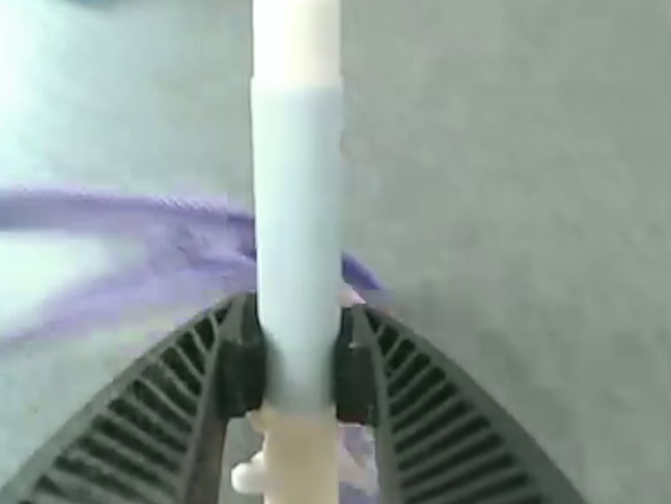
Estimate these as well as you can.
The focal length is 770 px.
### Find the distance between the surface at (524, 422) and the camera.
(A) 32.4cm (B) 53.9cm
A

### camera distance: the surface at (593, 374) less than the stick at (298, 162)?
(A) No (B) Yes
A

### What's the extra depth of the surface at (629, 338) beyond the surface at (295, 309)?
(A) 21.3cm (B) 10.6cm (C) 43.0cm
A

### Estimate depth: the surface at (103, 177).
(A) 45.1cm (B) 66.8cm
A

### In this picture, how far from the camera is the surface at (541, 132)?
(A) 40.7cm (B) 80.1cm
A

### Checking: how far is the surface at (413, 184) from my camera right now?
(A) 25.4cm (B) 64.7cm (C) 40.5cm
C

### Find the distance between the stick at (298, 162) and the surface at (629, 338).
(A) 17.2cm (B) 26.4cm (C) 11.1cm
B

